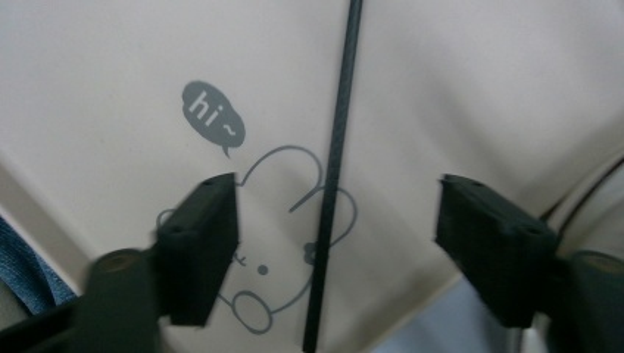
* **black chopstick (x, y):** (333, 177)
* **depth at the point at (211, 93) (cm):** 13
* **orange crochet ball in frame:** No.
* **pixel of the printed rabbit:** (284, 243)
